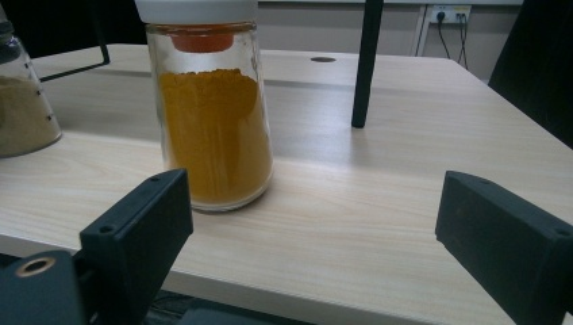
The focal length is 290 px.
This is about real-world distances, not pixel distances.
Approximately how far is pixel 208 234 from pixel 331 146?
12.2cm

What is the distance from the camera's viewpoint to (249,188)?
5.85 inches

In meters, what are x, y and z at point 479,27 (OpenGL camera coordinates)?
(0.994, 0.697, -1.493)

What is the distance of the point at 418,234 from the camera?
0.141 meters

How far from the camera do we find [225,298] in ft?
0.390

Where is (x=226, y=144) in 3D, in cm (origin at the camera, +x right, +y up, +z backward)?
(-2.7, 0.9, -13.3)

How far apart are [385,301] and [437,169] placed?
118 millimetres

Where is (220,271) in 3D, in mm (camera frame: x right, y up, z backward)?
(-26, -44, -120)

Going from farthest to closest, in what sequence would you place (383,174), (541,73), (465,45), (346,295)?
(465,45)
(541,73)
(383,174)
(346,295)

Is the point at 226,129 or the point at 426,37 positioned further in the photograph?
the point at 426,37

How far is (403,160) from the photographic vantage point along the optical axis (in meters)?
0.207

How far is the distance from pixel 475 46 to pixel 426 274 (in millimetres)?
1820

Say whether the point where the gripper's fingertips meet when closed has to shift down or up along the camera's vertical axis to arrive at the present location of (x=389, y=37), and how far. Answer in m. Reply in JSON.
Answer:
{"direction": "up", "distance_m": 0.700}

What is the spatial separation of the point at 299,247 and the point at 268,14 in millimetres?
1846

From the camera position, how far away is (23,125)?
208 mm

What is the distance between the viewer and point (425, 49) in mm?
1599

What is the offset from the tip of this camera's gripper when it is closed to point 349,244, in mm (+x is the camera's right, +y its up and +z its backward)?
(20, -29, -22)

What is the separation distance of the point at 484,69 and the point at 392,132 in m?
1.708

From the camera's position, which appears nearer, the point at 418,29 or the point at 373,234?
the point at 373,234

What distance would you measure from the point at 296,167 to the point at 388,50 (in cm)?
166.9

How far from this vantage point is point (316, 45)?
5.680 feet

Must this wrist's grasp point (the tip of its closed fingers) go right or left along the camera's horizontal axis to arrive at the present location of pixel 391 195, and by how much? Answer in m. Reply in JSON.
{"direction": "right", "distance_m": 0.052}

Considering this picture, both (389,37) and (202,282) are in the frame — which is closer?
(202,282)

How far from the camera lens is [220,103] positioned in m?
0.125

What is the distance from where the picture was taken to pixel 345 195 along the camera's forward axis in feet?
0.555

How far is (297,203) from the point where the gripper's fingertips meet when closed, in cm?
5.1

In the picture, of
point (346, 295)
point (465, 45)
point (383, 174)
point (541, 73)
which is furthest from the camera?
point (465, 45)
